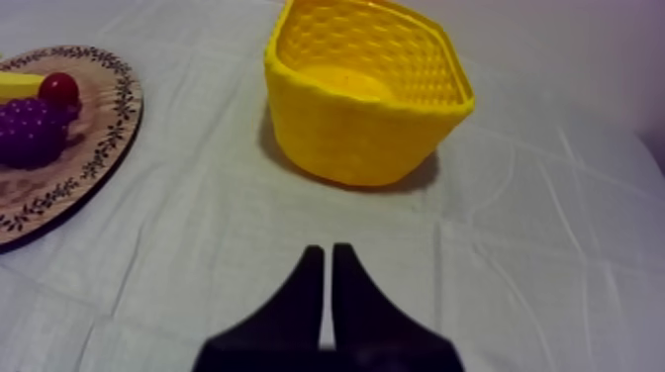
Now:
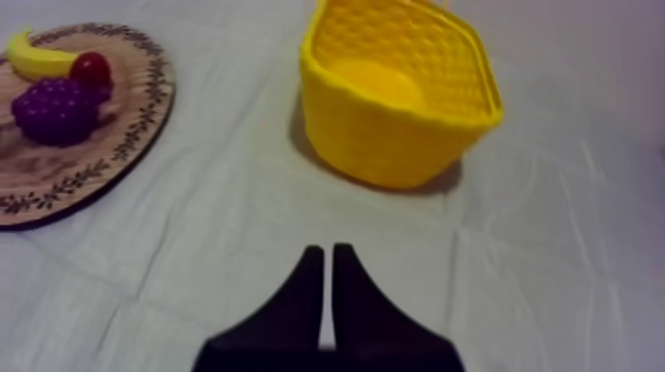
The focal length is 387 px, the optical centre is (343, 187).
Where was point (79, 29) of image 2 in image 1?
[48, 52]
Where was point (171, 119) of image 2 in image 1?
[140, 135]
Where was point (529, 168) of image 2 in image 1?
[509, 160]
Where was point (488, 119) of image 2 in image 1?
[460, 106]
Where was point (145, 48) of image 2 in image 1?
[113, 68]
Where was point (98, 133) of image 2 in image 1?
[67, 152]
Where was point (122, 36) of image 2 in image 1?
[90, 57]
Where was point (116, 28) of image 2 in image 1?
[84, 49]
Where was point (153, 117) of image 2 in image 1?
[122, 133]
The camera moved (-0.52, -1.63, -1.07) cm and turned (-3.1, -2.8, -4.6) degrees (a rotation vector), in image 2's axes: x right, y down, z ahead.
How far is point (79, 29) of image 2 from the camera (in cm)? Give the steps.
Same point in image 1: (48, 52)
Lens distortion: too large to triangulate
Depth ~ 38.2 cm
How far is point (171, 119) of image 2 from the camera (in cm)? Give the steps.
Same point in image 1: (140, 135)
Lens distortion: too large to triangulate
Depth ~ 34.6 cm
